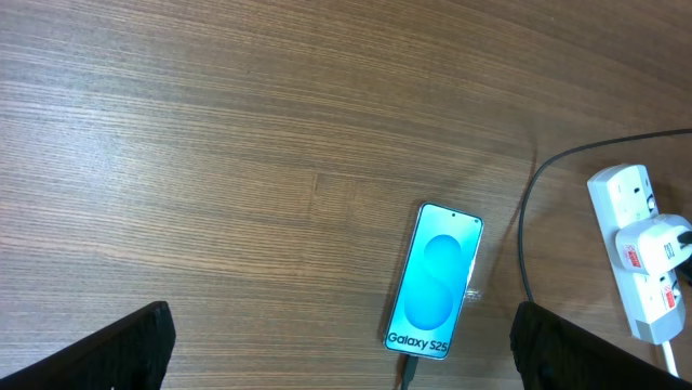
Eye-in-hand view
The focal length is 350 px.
fingertips to the phone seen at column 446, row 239 (centimetres):
26.5
